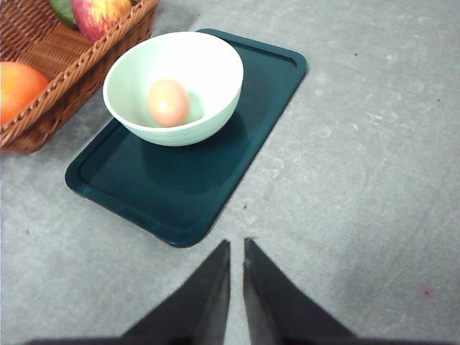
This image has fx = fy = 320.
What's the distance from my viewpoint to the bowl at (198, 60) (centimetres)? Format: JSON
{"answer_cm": 34.0}
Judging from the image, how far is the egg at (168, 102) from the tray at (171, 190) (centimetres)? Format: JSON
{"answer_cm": 8.5}
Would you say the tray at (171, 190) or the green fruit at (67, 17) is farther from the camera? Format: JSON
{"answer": "green fruit"}
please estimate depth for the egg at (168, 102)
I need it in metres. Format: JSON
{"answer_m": 0.314}
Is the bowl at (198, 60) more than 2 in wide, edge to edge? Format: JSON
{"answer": true}
